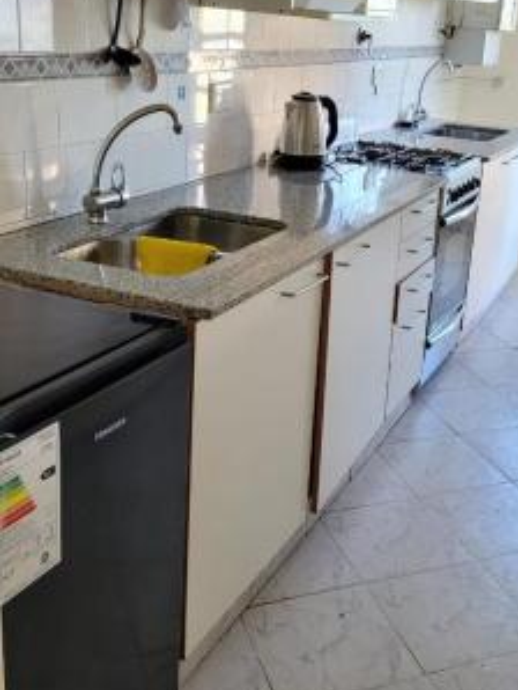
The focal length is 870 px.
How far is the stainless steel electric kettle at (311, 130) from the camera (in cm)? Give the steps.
Opposite edges: (307, 91), (307, 169)
Physical size ≈ 27.6 cm
Size in the image = 169 - 91 = 78 px
Distance from the camera = focal length · physical size / size in the image = 870 · 27.6 / 78 = 307.8 cm
